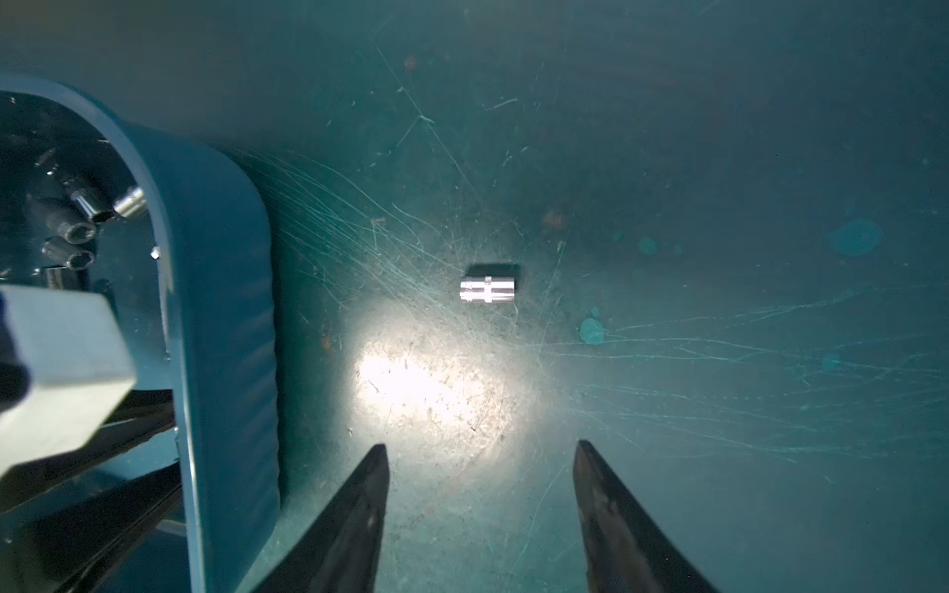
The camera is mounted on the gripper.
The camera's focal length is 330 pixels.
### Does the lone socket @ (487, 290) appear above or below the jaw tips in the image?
above

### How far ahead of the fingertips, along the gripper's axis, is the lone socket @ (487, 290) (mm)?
77 mm

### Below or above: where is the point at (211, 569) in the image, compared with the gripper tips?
below

